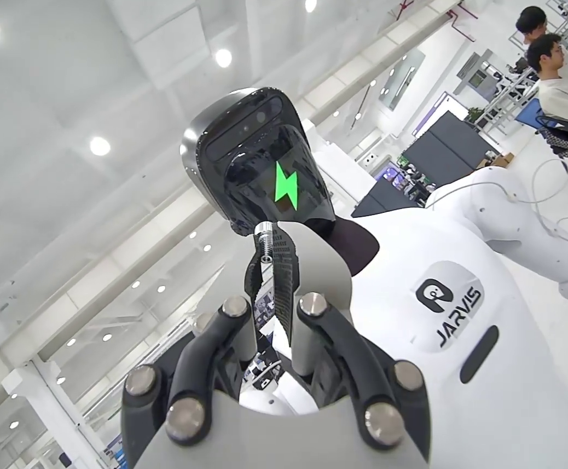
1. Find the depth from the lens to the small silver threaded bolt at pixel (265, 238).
0.127m
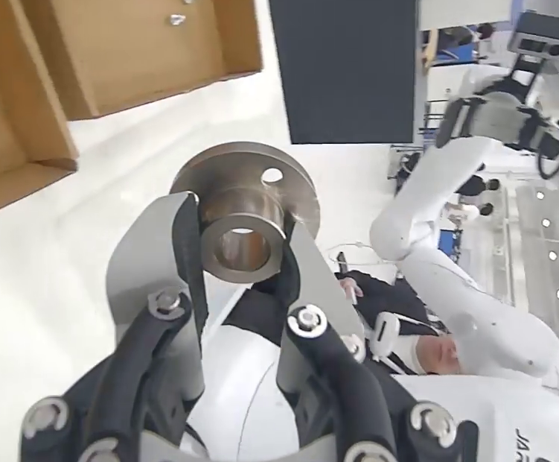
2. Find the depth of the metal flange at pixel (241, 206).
0.122m
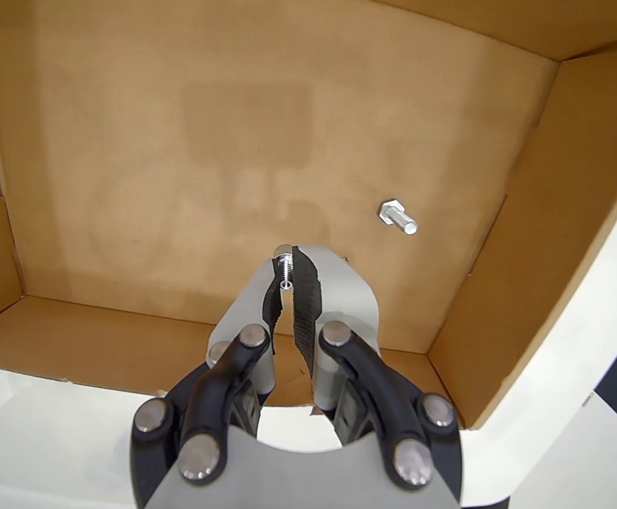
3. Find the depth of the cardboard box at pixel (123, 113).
0.148m
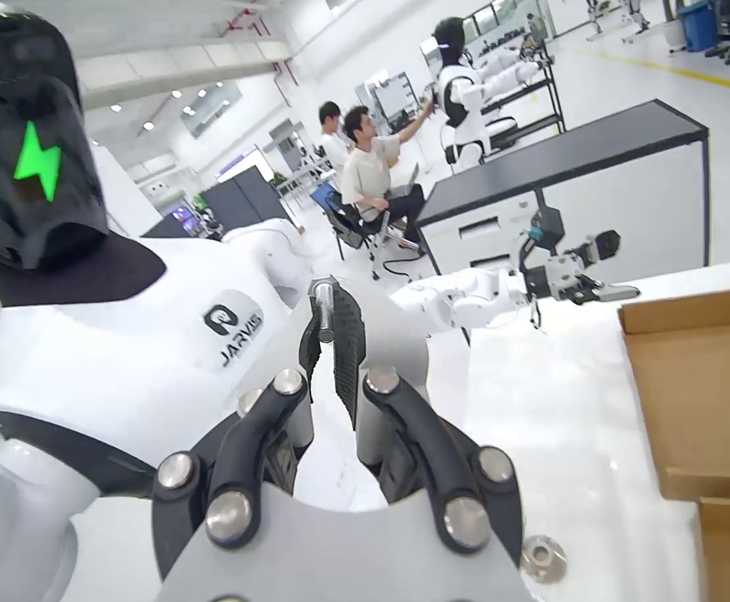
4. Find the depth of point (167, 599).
0.045m
